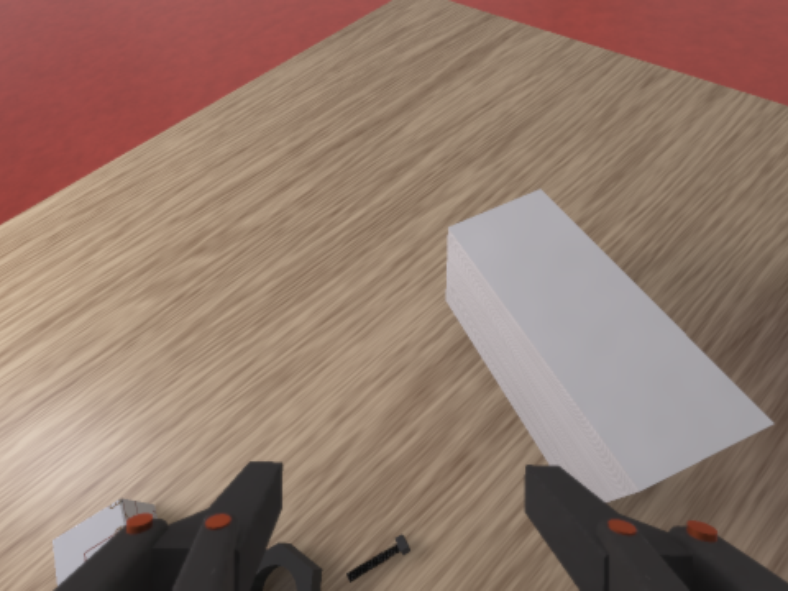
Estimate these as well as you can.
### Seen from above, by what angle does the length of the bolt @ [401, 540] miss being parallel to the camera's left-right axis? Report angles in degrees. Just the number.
29

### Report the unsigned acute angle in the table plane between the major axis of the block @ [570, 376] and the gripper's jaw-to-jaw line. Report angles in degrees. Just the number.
67

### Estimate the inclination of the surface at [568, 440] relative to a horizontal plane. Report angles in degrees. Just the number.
90

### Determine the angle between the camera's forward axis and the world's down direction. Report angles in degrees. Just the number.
33

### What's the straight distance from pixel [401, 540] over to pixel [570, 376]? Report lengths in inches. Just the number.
4.8

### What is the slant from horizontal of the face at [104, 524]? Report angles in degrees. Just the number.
0

